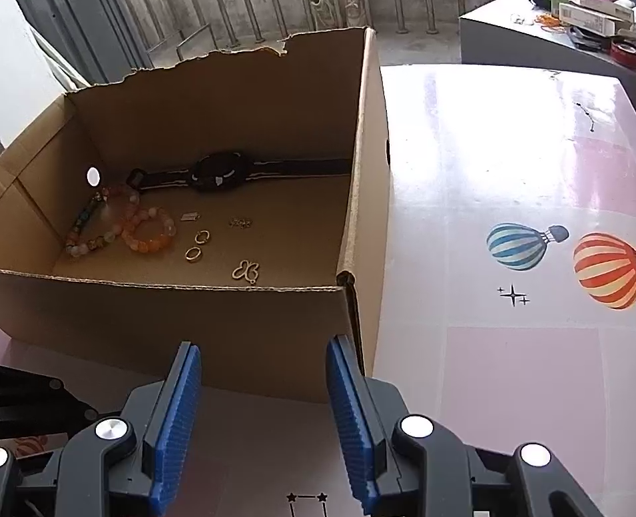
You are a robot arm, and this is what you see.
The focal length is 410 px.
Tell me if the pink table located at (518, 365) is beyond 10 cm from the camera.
Yes.
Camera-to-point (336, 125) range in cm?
Around 31.7 cm.
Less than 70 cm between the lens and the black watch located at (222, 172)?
Yes.
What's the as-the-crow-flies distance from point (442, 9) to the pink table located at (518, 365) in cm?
Around 186.9 cm.
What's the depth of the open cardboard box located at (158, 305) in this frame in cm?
Around 15.0 cm.
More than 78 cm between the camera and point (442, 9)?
Yes.
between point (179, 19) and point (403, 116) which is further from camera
Point (179, 19).
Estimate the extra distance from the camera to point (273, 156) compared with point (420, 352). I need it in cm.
Around 12.8 cm.
